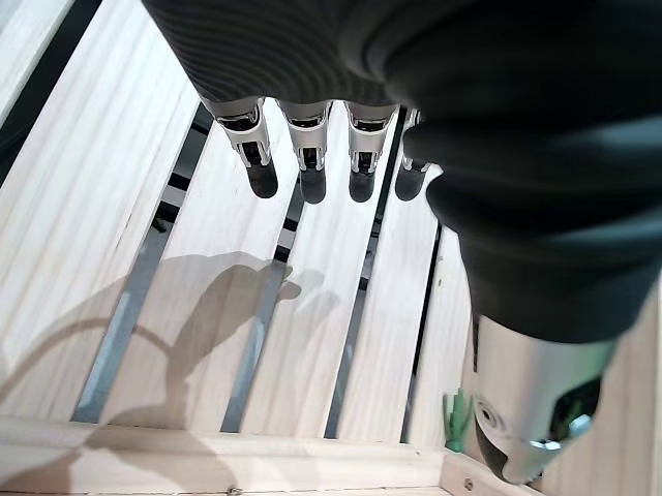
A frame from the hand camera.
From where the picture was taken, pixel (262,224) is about 20.5 centimetres away.
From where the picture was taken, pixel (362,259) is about 24.2 centimetres away.
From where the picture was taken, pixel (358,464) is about 21.2 centimetres away.
